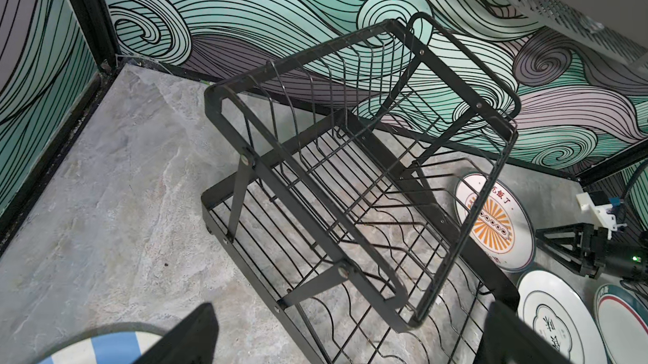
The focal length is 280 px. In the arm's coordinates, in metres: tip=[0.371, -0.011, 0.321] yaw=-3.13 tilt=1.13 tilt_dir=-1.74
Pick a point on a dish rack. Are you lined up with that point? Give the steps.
Dish rack: pixel (371, 286)
Where the gripper would land, going straight down: (260, 351)
Error right in the image ≈ 0.037 m
Error up in the image ≈ 0.023 m
Image right, in the arm's axes = (cos(yaw), sin(yaw)) = (cos(-3.13), sin(-3.13)) = (-1.000, -0.012)
Image up, in the arm's axes = (-sin(yaw), cos(yaw)) = (0.012, -1.000)
Move = error right · image right + error up · image up = 0.037 · (-1.000, -0.012) + 0.023 · (0.012, -1.000) = (-0.037, -0.023) m
New position = tip + move = (0.371, -0.011) + (-0.037, -0.023) = (0.334, -0.034) m
Length of the move = √((-0.037)² + (-0.023)²) = 0.044 m
Lined up (within 0.02 m)? 0.044 ≥ 0.02, so no
